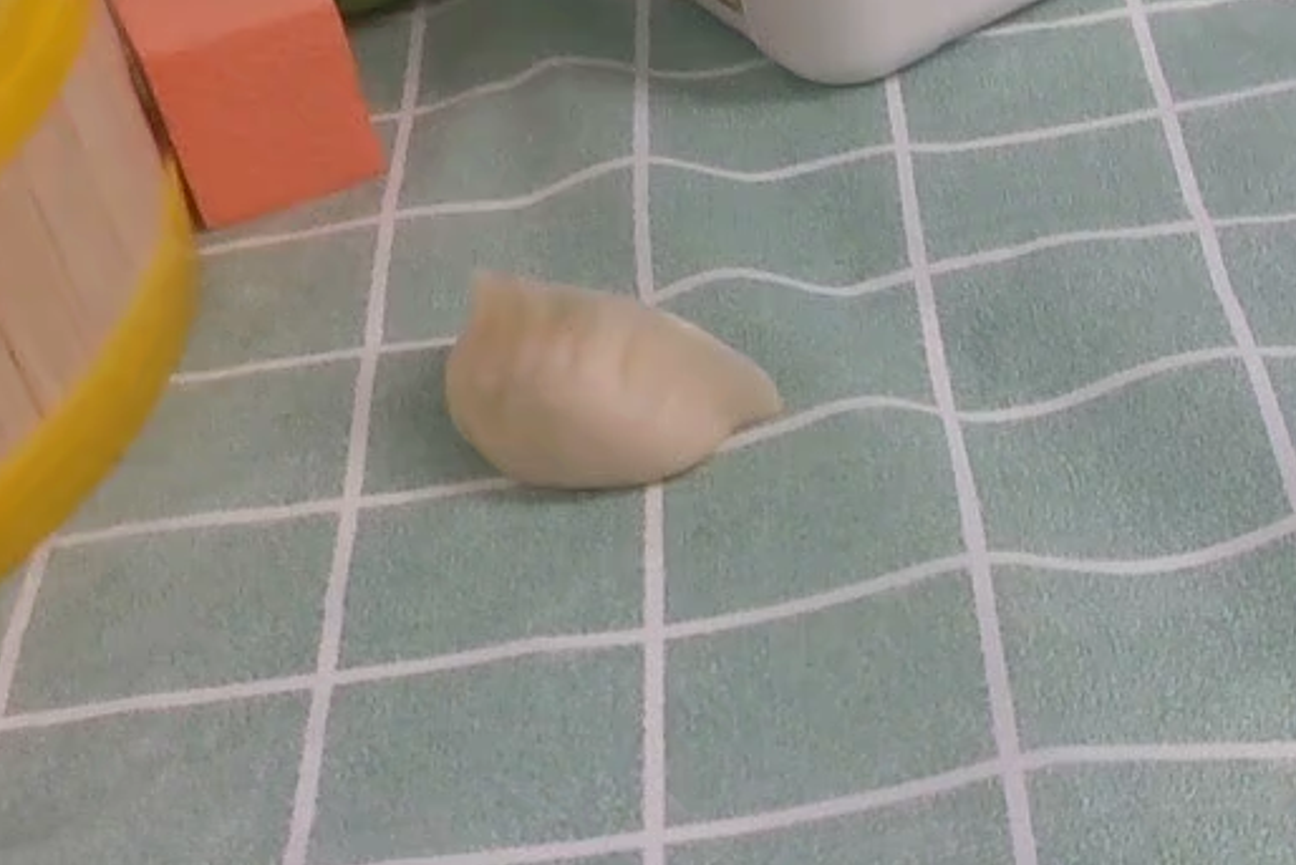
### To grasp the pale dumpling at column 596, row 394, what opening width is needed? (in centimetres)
I'd say 2.9 cm.

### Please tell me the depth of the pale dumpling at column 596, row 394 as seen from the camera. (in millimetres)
Close to 345 mm.

